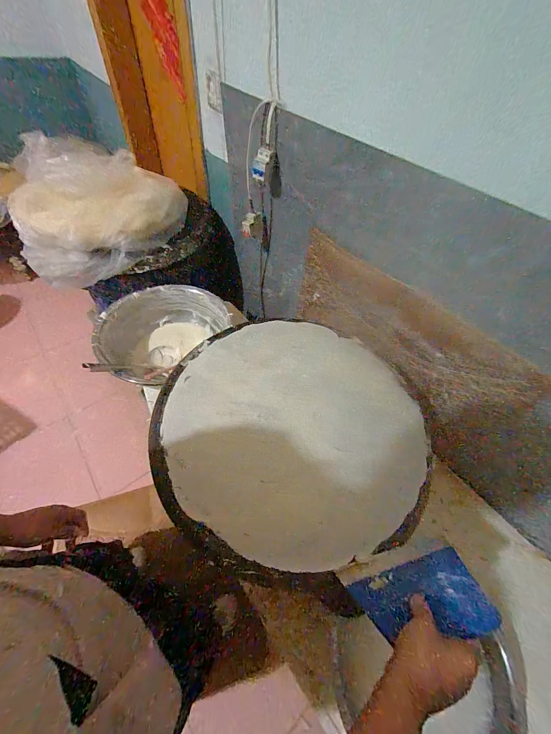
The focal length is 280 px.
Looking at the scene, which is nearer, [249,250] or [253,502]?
[253,502]

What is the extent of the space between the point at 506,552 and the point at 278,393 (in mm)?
740

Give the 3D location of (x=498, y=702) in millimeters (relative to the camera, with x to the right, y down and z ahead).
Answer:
(406, 613, 503)

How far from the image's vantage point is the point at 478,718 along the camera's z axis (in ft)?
1.618

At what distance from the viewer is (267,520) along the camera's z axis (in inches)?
17.84

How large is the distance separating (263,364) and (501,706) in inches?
30.32

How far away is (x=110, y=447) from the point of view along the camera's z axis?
4.554 feet

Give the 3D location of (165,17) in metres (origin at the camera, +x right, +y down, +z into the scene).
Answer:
(-0.249, -0.792, 0.625)

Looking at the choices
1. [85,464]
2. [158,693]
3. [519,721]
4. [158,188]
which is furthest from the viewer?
[85,464]

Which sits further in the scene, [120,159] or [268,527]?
[120,159]

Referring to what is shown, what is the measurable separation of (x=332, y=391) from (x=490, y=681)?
62.6 cm

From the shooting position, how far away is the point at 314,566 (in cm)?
41.2

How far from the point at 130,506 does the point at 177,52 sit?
5.003 feet

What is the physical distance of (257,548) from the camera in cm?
42.6

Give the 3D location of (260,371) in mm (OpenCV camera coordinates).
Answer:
(-35, 11, 623)

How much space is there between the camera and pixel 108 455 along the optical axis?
1.354 metres

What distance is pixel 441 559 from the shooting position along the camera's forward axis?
1.375ft

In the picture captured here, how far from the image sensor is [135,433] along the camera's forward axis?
1.458 meters

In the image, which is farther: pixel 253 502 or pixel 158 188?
pixel 158 188

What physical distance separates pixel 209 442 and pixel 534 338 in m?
0.655

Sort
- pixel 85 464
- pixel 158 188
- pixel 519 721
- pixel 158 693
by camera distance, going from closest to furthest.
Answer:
1. pixel 158 693
2. pixel 519 721
3. pixel 158 188
4. pixel 85 464

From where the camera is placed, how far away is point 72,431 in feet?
4.765

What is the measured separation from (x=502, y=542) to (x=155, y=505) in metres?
1.236
